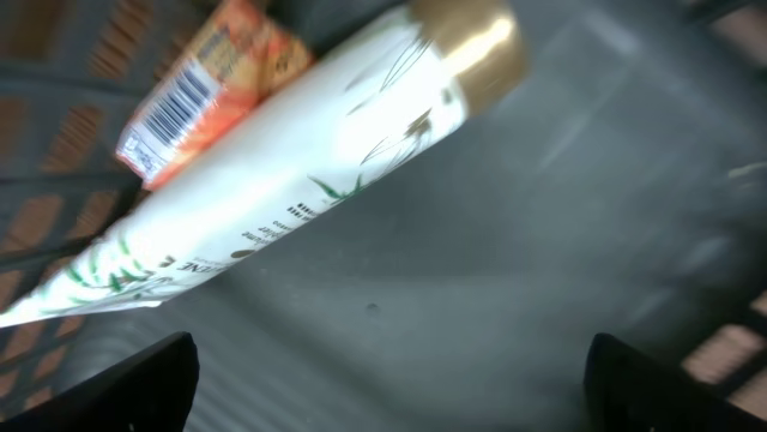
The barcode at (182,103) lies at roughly 5.3 inches from the camera.
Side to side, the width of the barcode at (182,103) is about 0.5 inches.
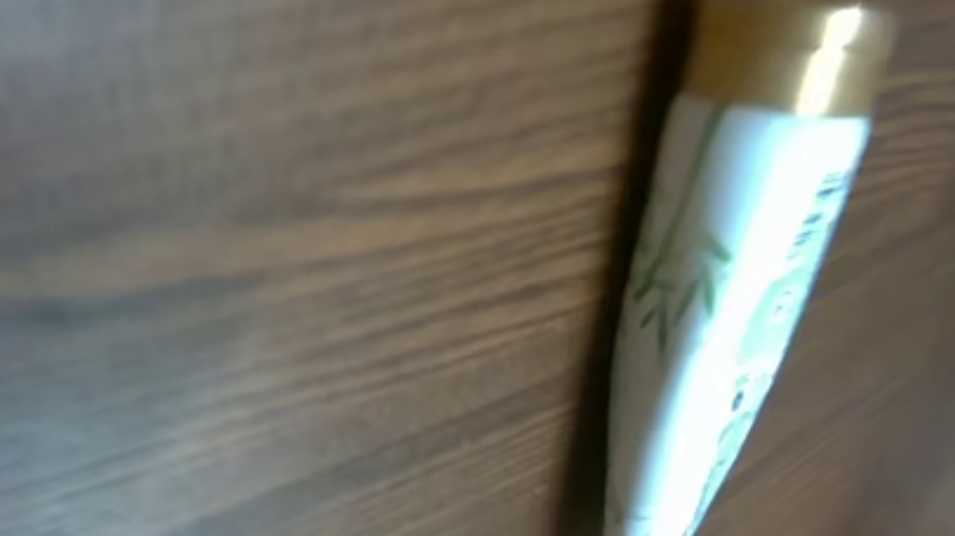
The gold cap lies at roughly 7.2 inches from the camera.
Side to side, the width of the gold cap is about 0.9 inches.
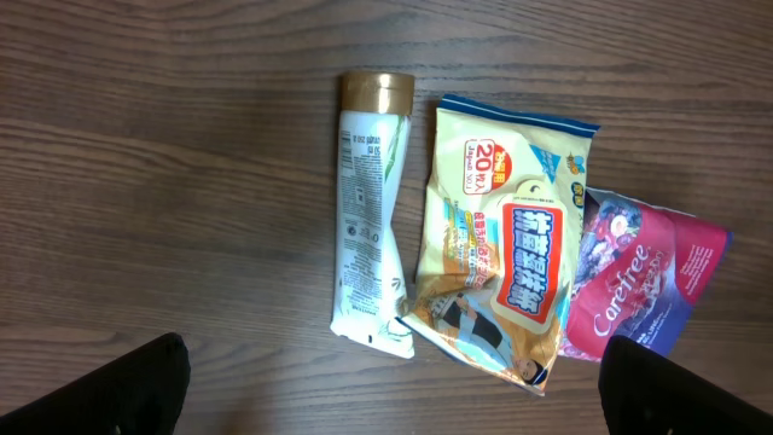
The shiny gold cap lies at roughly 9.7 inches from the camera.
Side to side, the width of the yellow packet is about 4.4 inches.
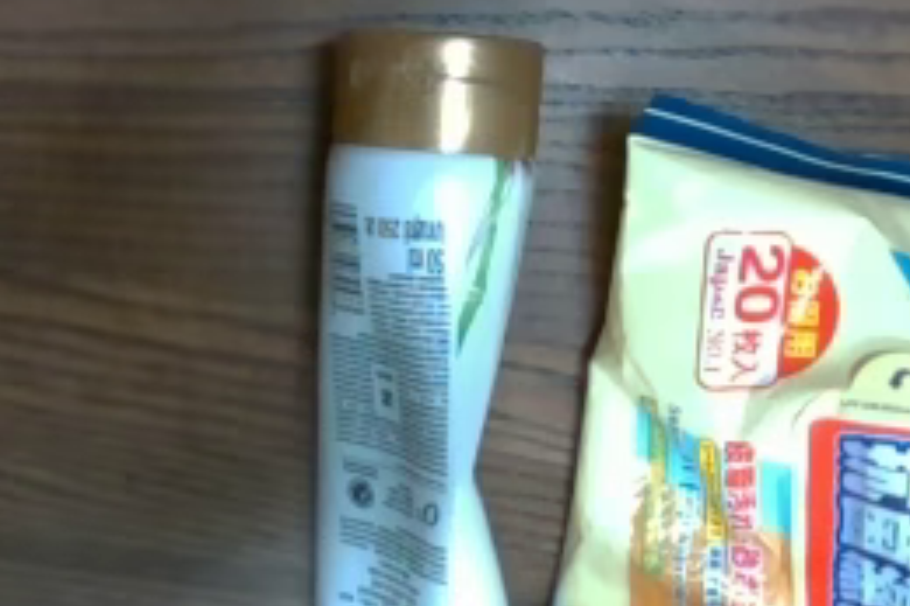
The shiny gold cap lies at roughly 9.6 inches from the camera.
